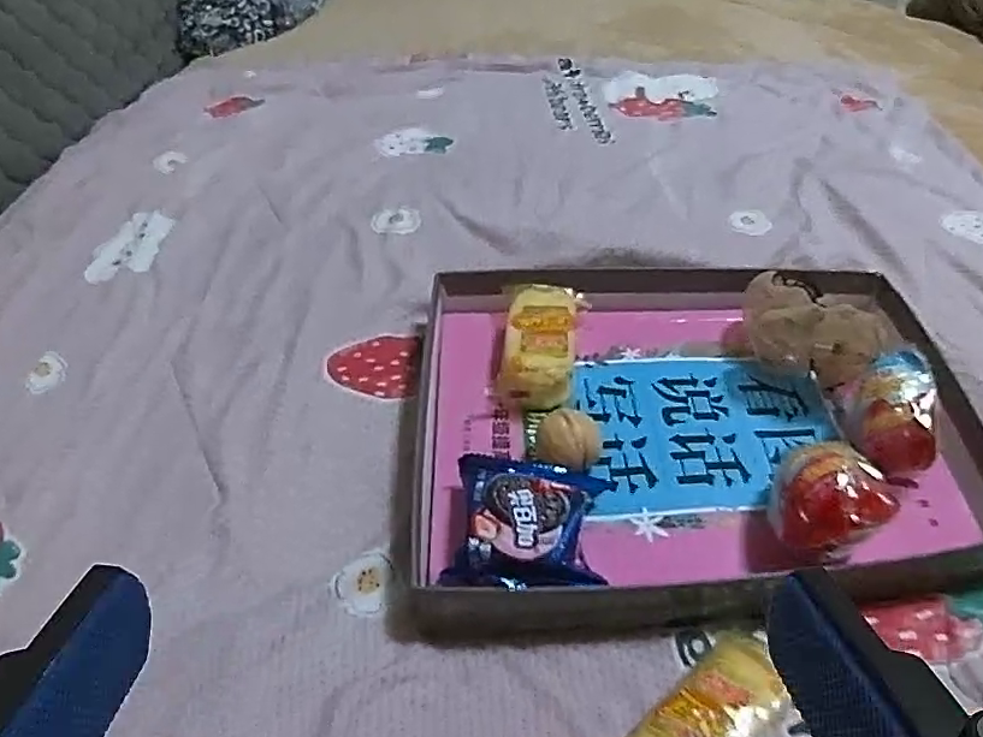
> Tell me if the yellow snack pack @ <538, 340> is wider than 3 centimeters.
yep
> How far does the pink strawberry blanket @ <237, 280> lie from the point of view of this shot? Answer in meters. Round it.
0.50 meters
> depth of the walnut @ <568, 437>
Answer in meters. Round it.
0.36 meters
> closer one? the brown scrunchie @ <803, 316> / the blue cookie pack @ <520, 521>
the blue cookie pack
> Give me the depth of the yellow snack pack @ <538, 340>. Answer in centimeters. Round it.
41 centimeters
